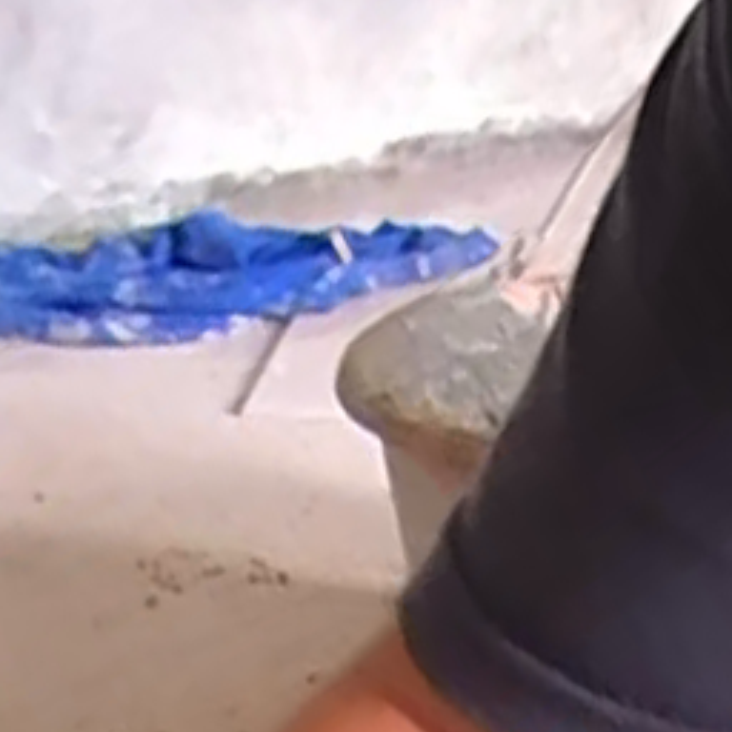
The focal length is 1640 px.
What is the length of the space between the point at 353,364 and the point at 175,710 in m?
0.20

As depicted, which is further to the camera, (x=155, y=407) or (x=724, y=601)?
(x=155, y=407)

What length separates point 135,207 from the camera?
1989 millimetres

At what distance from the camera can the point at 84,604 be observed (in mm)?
920

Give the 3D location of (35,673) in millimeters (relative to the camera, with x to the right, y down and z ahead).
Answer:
(-174, 163, 850)

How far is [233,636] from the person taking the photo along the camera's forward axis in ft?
2.95

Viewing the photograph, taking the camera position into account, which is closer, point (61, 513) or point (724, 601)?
point (724, 601)

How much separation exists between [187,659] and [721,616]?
63.5 centimetres

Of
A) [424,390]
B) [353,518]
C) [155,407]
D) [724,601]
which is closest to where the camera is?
[724,601]

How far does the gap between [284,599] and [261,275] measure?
707 mm

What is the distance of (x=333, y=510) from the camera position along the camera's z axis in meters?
1.07

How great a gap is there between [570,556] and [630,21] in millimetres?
2379

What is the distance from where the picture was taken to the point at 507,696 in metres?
0.27

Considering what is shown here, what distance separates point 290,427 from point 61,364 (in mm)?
295

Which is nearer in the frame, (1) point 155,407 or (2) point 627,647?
(2) point 627,647

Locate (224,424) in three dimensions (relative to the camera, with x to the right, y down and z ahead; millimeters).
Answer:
(-108, 45, 1245)

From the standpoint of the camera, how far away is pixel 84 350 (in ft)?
4.78

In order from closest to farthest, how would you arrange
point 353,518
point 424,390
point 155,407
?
1. point 424,390
2. point 353,518
3. point 155,407

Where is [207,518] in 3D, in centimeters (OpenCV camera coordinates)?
(-10.3, 10.0, 106.2)

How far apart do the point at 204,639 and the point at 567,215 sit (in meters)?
0.30

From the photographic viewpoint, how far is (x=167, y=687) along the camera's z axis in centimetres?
82.4

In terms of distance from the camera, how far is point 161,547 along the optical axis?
1.02 m

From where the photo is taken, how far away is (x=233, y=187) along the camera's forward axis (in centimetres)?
209.2
